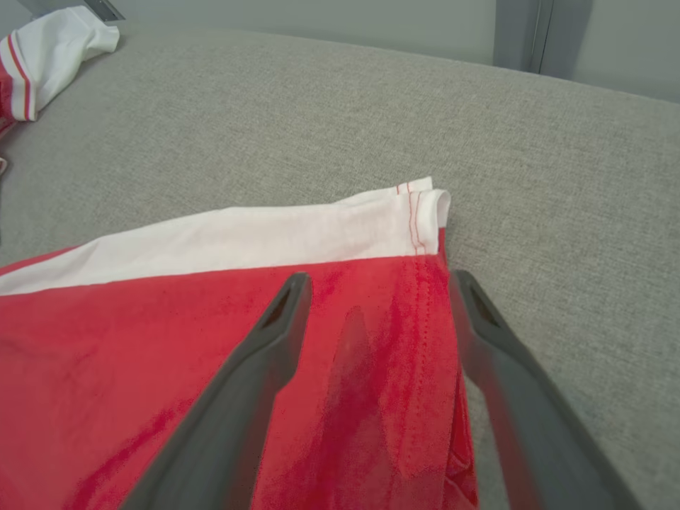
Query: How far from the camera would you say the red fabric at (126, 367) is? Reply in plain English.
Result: In camera coordinates, the red fabric at (126, 367) has a depth of 0.191 m.
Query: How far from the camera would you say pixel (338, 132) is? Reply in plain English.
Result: In camera coordinates, pixel (338, 132) has a depth of 0.226 m.
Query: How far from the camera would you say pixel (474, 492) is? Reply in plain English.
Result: In camera coordinates, pixel (474, 492) has a depth of 0.129 m.
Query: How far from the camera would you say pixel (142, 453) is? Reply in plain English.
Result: In camera coordinates, pixel (142, 453) has a depth of 0.168 m.
